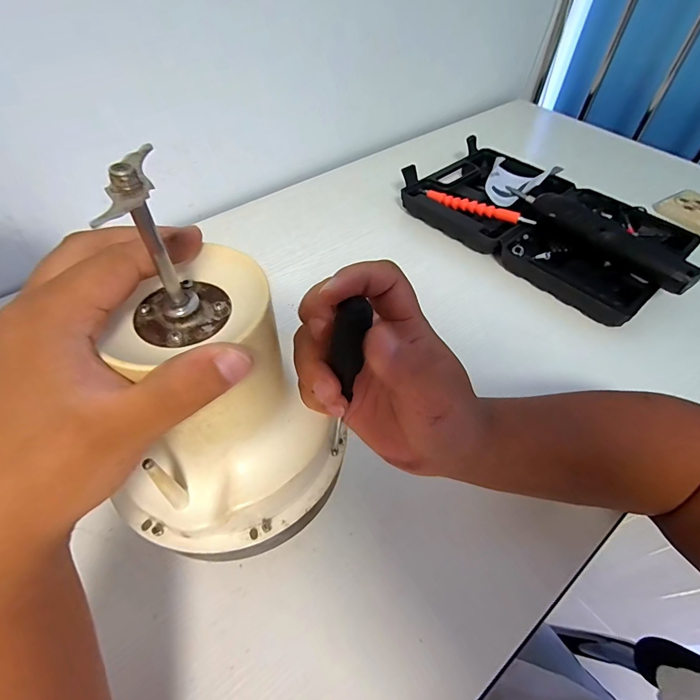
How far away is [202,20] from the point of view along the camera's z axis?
1.392 m

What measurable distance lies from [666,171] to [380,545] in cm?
90.4

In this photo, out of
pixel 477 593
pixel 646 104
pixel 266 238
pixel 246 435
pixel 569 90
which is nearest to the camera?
pixel 246 435

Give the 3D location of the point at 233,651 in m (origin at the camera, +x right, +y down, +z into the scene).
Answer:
(-0.078, 0.203, 0.255)

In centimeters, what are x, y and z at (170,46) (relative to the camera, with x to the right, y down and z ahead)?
(-63.8, -107.9, 143.2)

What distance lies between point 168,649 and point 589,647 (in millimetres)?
476

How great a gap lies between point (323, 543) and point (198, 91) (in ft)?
5.707

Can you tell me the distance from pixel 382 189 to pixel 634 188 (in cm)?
60.8

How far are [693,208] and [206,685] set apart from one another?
821 millimetres

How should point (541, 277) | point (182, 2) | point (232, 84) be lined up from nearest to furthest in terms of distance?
point (541, 277), point (182, 2), point (232, 84)

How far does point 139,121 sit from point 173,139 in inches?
6.92

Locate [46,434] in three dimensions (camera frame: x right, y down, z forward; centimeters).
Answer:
(-9.6, 2.7, 12.5)

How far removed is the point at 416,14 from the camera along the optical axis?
112.5cm

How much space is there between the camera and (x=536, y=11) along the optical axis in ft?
2.823

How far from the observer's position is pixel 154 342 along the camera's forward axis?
0.164 metres

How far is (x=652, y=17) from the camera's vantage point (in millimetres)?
739

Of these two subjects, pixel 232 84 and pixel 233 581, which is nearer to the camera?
pixel 233 581

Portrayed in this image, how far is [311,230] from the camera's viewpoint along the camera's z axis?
568 mm

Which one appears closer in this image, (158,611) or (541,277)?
(158,611)

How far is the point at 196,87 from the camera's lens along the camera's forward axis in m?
1.502

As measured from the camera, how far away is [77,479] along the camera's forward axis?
129mm

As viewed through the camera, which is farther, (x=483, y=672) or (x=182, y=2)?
(x=182, y=2)

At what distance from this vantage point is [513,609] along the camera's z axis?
276 millimetres
